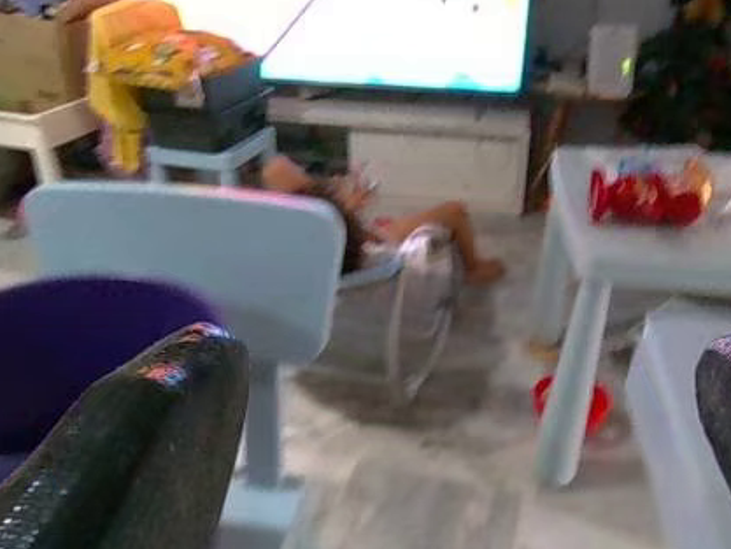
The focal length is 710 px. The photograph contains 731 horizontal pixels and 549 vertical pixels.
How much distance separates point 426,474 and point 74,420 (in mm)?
1227

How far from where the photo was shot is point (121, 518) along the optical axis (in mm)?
62

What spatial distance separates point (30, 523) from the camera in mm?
59

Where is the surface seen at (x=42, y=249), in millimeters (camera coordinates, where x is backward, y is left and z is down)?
(-862, 375, -27)

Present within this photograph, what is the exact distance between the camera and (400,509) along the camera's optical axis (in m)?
1.18

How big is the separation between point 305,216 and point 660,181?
0.60 m

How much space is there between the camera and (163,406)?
0.07 m

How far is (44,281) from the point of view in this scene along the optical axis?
0.74 metres

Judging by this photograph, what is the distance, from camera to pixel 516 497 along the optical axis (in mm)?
1191

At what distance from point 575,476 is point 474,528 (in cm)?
22.5

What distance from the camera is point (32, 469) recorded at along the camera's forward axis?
0.07 metres

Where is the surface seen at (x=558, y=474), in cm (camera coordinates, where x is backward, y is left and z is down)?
(-118.7, -33.1, 34.4)

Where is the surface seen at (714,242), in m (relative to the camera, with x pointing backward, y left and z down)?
(-1.027, -0.518, -0.047)

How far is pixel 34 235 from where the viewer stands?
86.1 centimetres

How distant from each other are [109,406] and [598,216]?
1.09 meters

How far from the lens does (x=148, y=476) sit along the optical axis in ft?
0.22
